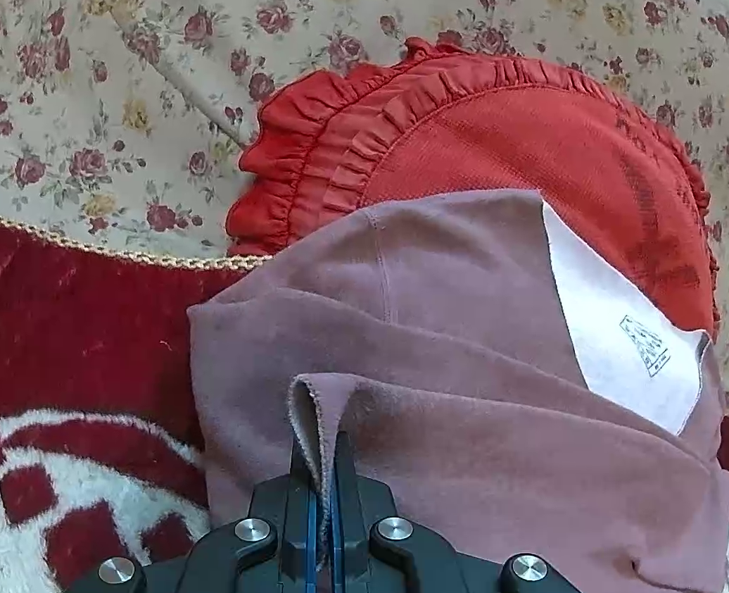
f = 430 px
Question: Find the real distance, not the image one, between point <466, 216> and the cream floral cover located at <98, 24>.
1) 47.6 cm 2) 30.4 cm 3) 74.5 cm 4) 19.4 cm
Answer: 2

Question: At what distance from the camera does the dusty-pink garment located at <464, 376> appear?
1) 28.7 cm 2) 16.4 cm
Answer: 2

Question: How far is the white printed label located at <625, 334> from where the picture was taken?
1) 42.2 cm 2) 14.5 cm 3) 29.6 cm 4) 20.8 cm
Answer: 4

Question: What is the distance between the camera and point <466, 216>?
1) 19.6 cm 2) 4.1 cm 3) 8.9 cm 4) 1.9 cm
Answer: 1

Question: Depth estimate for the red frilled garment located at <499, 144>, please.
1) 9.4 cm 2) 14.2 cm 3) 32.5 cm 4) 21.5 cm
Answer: 4

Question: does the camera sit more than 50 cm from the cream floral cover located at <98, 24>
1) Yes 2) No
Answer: 2

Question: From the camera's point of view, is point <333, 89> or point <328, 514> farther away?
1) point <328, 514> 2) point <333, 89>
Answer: 2

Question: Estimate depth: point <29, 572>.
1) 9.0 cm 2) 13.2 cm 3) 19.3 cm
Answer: 1

